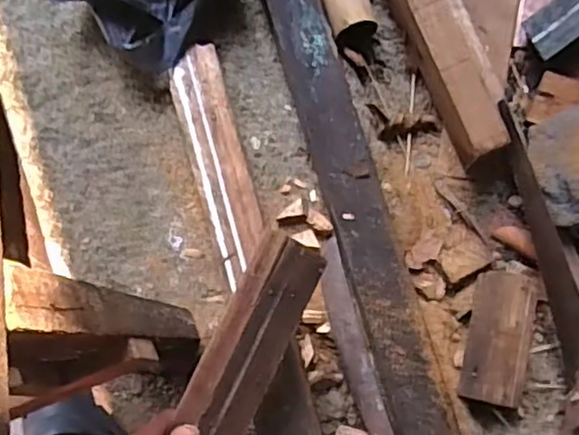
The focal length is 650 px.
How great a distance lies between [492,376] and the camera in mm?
668

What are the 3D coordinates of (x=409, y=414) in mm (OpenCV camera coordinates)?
(125, 206, 653)

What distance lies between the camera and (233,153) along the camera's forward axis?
72.8cm

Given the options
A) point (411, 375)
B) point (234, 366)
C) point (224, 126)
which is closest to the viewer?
point (234, 366)

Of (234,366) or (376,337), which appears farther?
(376,337)

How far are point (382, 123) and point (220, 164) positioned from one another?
0.633 ft

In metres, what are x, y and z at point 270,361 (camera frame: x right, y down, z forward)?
(-0.017, 0.128, 0.555)

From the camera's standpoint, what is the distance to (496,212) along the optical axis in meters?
0.75

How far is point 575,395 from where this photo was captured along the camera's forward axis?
648 mm

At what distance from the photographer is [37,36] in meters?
0.81

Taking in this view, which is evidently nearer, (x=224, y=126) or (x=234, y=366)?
(x=234, y=366)

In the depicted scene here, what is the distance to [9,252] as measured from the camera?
428 millimetres

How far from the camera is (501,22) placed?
0.77 metres

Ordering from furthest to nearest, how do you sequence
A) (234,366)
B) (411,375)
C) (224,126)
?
(224,126), (411,375), (234,366)

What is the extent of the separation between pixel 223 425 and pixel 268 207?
0.943 feet

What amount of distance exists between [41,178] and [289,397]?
392mm

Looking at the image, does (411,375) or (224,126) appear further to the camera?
(224,126)

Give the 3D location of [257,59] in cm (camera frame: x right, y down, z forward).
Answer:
(-3.7, -17.8, 79.3)

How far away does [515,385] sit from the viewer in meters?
0.68

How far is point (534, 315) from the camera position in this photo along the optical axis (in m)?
0.70

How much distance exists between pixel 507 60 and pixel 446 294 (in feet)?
0.89

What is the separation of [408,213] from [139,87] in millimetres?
348

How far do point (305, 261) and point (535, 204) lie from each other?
0.28 m
